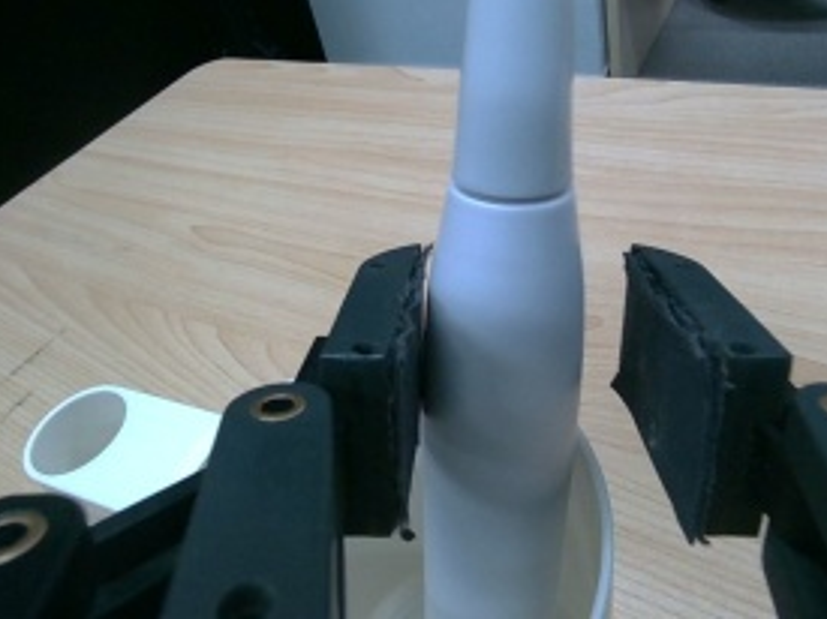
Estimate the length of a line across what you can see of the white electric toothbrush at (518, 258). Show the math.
Actual span ≈ 1.9 cm
Endpoints: (435, 256), (580, 260)
Span in the image = √((580 - 435)² + (260 - 256)²) = 145 px
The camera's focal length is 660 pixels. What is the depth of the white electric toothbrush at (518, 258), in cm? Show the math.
Distance from the camera = focal length · actual span / span in the image = 660 · 1.9 / 145 = 8.6 cm
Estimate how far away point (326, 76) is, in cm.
46.3
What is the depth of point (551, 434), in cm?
9.0
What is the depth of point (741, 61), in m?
1.474
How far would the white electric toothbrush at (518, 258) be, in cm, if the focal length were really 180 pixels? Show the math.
Distance from the camera = focal length · actual span / span in the image = 180 · 1.9 / 145 = 2.4 cm
